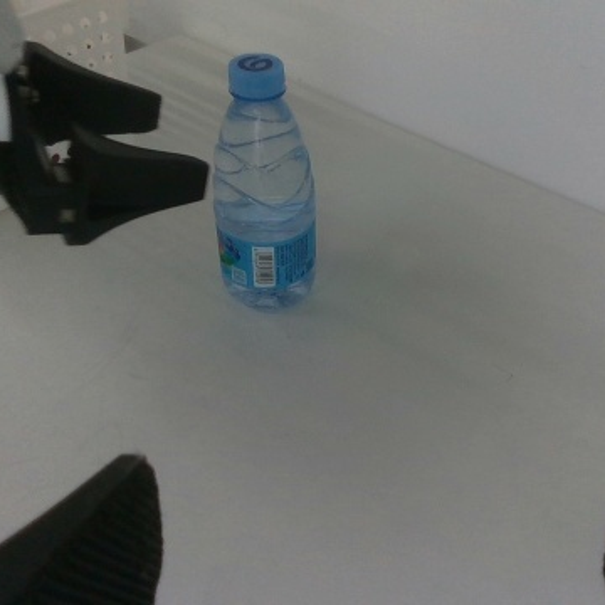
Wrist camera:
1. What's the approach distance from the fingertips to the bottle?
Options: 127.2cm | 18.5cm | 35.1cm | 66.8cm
35.1cm
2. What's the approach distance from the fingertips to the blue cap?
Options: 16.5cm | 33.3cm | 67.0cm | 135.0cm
33.3cm
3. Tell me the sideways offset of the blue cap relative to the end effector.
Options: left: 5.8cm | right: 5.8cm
left: 5.8cm
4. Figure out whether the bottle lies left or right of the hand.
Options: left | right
left
